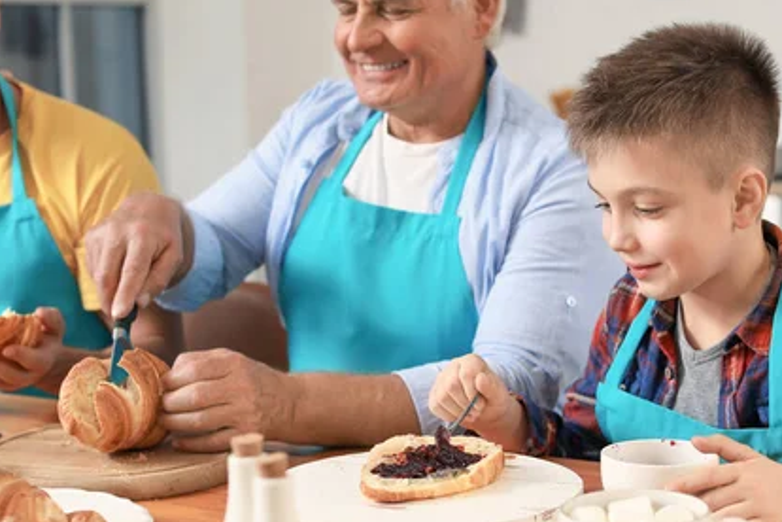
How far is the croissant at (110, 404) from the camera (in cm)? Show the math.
Edges: (57, 401), (162, 401)
Actual size ≈ 11.4 cm
Size in the image = 162 - 57 = 105 px
Focal length ≈ 1450 px
Distance = focal length × actual size / size in the image = 1450 × 11.4 / 105 = 157.4 cm
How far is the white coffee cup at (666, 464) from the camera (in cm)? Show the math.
Edges: (600, 466), (719, 462)
Actual size ≈ 10.9 cm
Size in the image = √((719 - 600)² + (466 - 462)²) = 119 px
Distance = focal length × actual size / size in the image = 1450 × 10.9 / 119 = 132.8 cm
